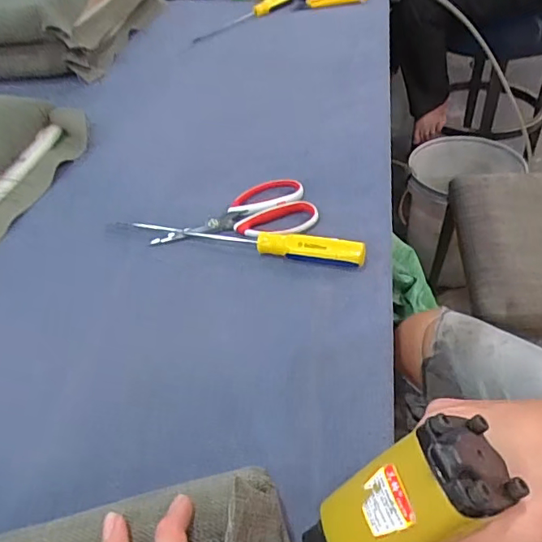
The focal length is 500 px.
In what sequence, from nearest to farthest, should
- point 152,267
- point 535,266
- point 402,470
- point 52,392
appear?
1. point 402,470
2. point 52,392
3. point 152,267
4. point 535,266

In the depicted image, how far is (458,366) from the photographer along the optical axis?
536 mm

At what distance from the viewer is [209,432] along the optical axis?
16.15 inches

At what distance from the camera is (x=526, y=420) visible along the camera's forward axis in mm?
269

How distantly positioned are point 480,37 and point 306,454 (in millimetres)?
1568

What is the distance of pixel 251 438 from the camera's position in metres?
0.401

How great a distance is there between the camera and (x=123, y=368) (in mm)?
462

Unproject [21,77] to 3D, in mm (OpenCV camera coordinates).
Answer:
(-507, -393, 1017)

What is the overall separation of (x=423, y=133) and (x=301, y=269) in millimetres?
1419

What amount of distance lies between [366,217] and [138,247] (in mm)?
265

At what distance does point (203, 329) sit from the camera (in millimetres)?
491

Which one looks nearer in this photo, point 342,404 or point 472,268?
point 342,404

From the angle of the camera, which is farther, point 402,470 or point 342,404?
point 342,404

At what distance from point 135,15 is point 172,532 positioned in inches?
53.16

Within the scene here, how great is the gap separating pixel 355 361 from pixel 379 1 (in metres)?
1.082

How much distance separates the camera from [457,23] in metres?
1.447

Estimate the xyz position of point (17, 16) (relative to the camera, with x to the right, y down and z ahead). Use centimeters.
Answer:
(-45.2, -45.4, 89.4)

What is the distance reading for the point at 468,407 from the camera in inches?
11.30

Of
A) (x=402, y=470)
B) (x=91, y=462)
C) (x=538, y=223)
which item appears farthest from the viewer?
(x=538, y=223)

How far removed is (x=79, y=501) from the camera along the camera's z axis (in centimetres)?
37.2

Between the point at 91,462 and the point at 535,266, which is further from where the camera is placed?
the point at 535,266

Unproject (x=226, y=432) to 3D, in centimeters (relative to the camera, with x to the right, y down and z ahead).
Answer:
(-3.6, 13.2, 40.9)

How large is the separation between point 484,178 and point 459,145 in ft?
1.397
